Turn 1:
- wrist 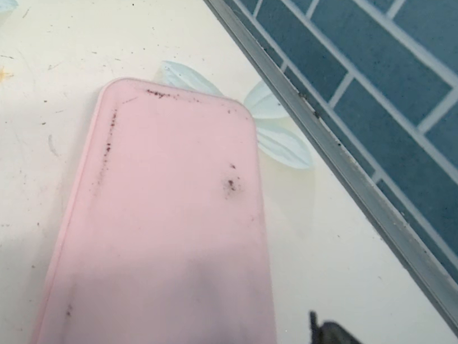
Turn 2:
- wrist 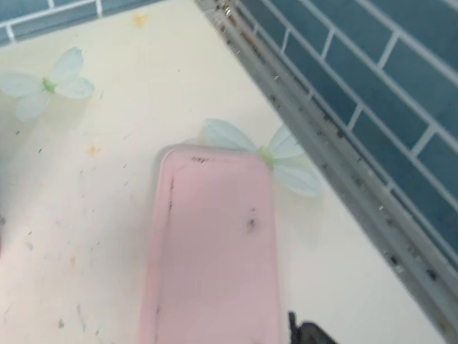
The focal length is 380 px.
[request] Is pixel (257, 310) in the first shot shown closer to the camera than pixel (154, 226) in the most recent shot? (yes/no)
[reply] yes
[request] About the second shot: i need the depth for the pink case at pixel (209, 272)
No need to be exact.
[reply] about 28 centimeters
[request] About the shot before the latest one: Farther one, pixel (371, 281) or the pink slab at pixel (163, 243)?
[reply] pixel (371, 281)
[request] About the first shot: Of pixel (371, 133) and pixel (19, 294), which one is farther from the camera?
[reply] pixel (371, 133)
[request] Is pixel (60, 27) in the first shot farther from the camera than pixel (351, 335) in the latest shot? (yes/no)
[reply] no
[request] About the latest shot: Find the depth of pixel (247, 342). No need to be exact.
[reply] about 26 centimeters
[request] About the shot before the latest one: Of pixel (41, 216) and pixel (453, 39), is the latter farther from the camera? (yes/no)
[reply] yes
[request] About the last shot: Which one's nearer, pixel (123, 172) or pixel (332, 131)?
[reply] pixel (123, 172)
